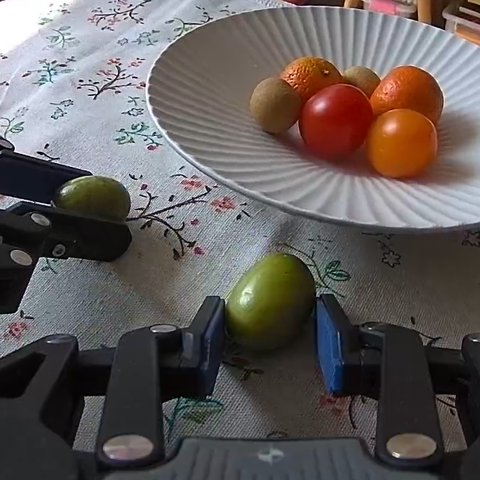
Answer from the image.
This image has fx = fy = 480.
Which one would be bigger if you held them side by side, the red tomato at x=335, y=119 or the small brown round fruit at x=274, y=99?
The red tomato
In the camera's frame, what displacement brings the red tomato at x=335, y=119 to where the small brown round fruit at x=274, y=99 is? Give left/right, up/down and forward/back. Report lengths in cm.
2.8cm left; 1.1cm up; 1.0cm forward
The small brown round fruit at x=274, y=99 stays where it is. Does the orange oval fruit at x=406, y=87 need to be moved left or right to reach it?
Left
